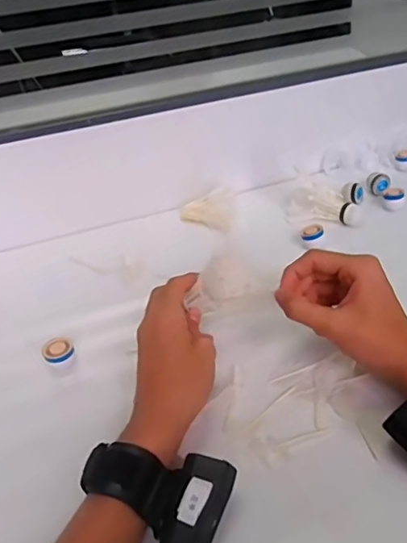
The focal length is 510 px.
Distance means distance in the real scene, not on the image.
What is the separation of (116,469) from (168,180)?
0.489 meters

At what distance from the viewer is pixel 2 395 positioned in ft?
1.629

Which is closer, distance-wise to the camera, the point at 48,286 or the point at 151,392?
the point at 151,392

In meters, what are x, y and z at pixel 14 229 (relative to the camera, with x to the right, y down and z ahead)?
(-0.256, -0.057, 0.744)

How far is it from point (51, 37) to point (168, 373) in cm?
58.9

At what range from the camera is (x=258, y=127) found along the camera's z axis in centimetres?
70.5

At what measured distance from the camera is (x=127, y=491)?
329 millimetres

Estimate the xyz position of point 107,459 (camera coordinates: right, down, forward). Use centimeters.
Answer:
(-6.1, 12.2, 34.1)

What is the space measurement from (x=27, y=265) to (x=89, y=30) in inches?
14.69

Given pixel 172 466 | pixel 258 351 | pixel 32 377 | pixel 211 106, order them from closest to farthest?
1. pixel 172 466
2. pixel 258 351
3. pixel 32 377
4. pixel 211 106

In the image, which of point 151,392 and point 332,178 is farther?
point 332,178

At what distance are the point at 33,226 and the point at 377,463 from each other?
56.6cm

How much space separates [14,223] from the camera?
0.742 metres

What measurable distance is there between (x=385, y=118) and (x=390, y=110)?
22mm

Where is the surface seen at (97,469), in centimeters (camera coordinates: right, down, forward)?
(-6.7, 12.8, 33.9)

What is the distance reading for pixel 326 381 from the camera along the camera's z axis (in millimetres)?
432

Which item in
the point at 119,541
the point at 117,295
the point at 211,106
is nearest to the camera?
the point at 119,541

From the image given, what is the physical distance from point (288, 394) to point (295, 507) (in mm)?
99

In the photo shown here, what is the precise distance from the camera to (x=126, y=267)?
599 millimetres

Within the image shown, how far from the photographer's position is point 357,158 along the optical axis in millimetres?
714

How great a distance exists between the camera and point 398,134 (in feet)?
2.376

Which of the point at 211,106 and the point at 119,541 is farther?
the point at 211,106

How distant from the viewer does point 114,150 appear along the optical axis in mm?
735
